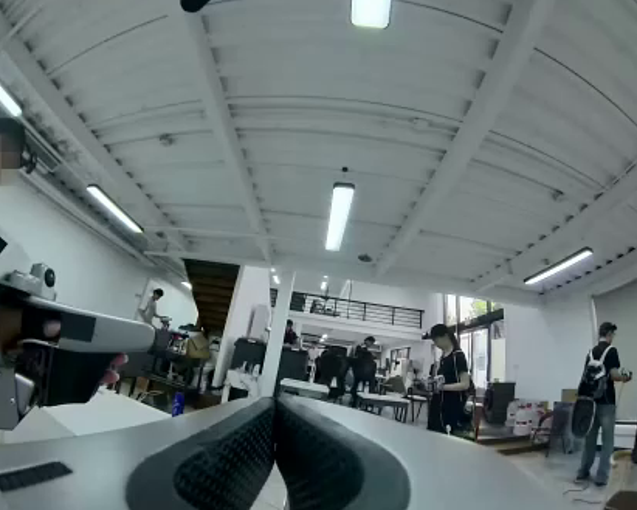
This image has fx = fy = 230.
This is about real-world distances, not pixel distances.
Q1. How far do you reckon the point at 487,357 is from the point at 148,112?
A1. They're about 9.04m apart.

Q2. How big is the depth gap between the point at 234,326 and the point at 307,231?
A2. By about 0.57m.

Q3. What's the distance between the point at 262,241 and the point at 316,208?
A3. That's roughly 1.15m.

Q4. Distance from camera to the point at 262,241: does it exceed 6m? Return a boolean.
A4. false

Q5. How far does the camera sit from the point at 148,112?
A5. Somewhere near 1.80m.

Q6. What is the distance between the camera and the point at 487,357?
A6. It's roughly 6.02m from the lens.

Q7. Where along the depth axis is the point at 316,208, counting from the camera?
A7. Maybe 3.16m.

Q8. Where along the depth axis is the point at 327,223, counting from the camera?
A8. Depth: 3.47m.

